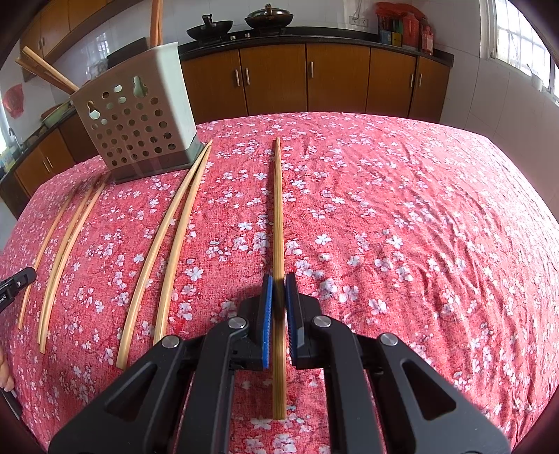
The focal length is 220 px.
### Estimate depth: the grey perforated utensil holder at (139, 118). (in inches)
6.8 inches.

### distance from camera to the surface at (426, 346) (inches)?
3.7 inches.

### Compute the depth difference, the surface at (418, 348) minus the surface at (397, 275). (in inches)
-1.4 inches.

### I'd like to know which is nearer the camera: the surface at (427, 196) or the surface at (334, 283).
The surface at (334, 283).

